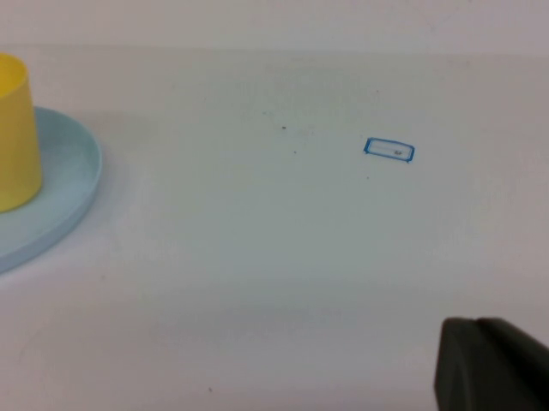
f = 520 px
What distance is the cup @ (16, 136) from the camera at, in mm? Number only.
287
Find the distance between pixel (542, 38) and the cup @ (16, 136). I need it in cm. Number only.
49.7
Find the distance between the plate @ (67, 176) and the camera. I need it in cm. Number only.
35.0
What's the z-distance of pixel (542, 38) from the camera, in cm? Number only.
52.5
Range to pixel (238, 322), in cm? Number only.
27.4
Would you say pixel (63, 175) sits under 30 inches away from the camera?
yes
